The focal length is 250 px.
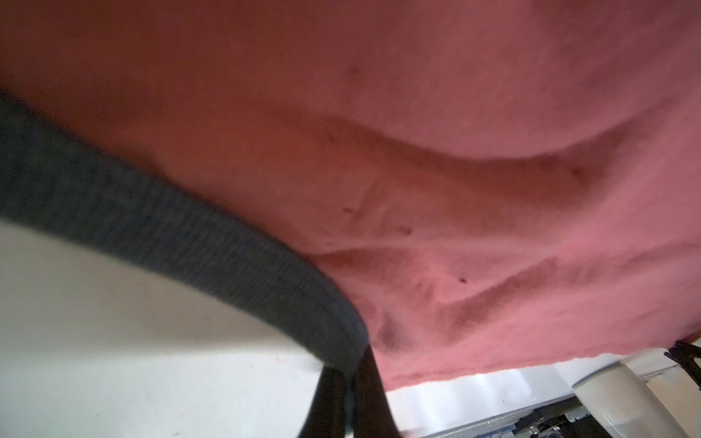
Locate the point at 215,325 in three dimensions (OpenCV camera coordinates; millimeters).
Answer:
(-40, 30, 72)

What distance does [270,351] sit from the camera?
8.7 cm

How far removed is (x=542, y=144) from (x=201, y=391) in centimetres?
12.8

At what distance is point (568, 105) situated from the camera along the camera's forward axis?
0.050m

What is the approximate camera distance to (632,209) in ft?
0.249

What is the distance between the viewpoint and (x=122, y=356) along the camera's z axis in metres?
0.070

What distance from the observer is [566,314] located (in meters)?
0.121

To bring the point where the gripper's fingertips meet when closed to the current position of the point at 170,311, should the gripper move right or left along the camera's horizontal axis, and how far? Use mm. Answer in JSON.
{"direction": "left", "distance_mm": 47}

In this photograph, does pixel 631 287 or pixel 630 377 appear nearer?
pixel 631 287

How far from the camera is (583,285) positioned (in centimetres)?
9.7

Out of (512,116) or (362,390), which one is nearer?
(512,116)

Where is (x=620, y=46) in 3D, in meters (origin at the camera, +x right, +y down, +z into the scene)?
(0.051, -0.030, 0.046)

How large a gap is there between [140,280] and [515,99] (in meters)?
0.089

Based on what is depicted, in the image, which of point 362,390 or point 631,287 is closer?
point 362,390

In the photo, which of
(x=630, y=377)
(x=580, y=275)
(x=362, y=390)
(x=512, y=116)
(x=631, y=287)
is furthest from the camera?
(x=630, y=377)

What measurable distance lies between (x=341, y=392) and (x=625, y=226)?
10.5 cm

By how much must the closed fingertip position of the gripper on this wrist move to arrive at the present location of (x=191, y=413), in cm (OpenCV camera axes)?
(-6.3, 2.3, 0.4)

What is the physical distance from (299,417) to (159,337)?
0.095 meters

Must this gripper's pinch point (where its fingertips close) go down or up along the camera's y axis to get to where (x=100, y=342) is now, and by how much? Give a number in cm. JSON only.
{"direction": "up", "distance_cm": 2.0}

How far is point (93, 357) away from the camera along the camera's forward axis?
0.068m

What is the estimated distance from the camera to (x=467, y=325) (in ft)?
0.323

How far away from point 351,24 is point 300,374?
112mm

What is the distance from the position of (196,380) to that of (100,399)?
0.028 m

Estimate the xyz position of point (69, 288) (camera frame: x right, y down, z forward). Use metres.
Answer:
(-0.062, 0.014, 0.054)

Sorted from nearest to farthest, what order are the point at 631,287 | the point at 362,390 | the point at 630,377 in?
the point at 362,390 → the point at 631,287 → the point at 630,377

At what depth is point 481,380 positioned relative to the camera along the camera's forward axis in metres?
0.181

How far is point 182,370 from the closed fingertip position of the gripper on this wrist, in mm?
56
